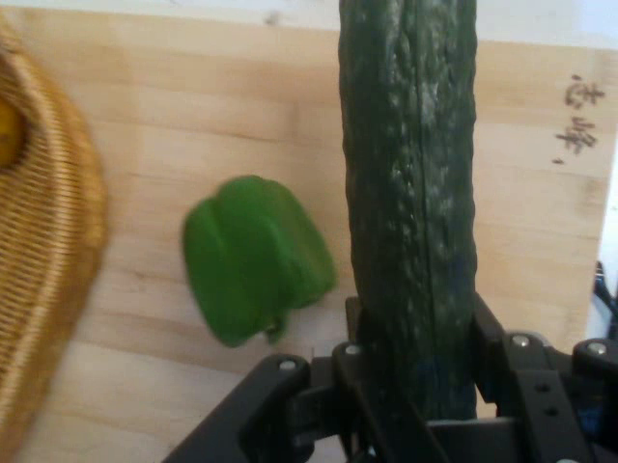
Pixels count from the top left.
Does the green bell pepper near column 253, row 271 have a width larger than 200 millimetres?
no

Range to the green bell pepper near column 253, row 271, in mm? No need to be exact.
288

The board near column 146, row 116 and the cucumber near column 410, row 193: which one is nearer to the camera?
cucumber

